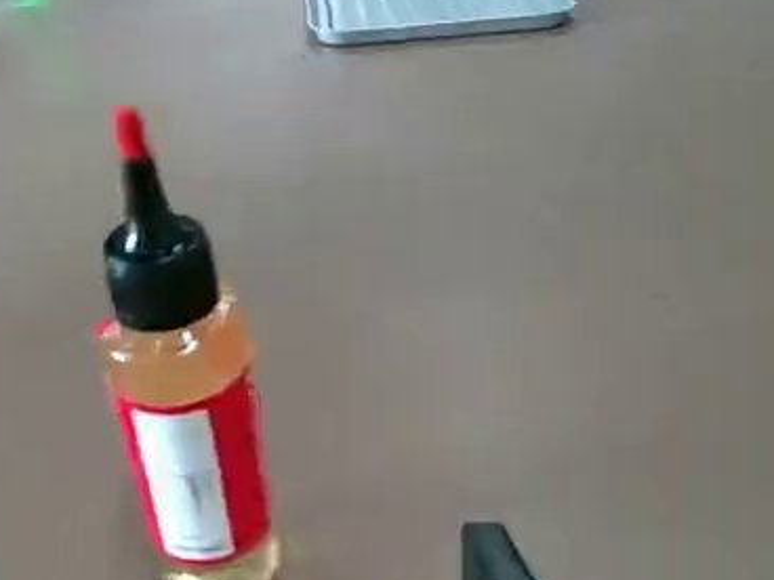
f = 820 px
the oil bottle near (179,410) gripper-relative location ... left by 1 centimeter, up by 2 centimeters and forward by 2 centimeters
